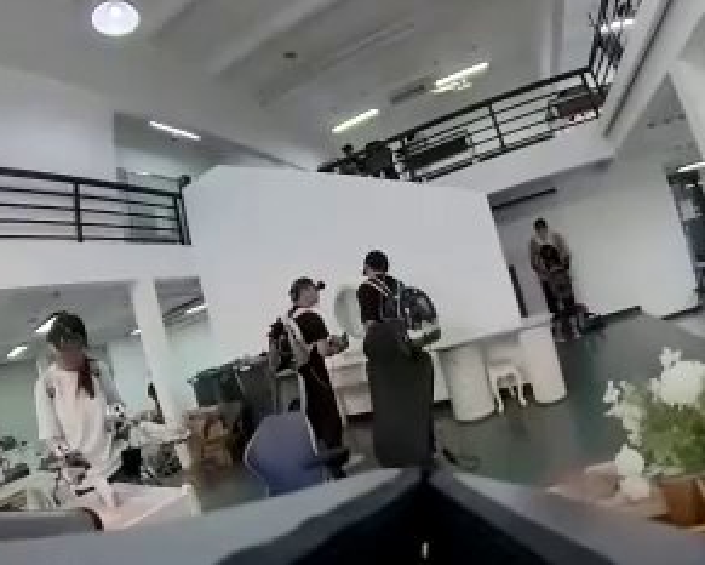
Not the pixel distance, the real one: how far is the surface at column 660, row 25 from the surface at column 393, row 54? No need to be exact.
Answer: 5.4 m
The surface at column 163, row 255: how much farther than the surface at column 660, row 25? No need to be exact.
Answer: 3.0 m
What is the distance between the camera and the surface at column 526, row 151? No need to be exact.
Answer: 4.4 m
What is the Euclidean distance between the surface at column 572, row 112 and the surface at column 439, row 267? No need to be exact.
Answer: 3.3 m
Say the depth of the surface at column 439, row 267. No need to be exact.
Answer: 3.5 m
Is the surface at column 393, row 54 at less than 3 m from the camera?
Answer: no
